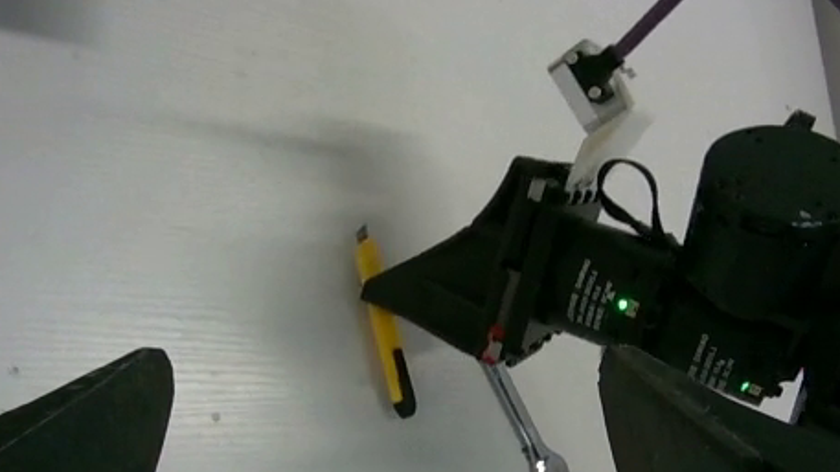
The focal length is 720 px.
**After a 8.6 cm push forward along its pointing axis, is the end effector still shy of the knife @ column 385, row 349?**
Yes

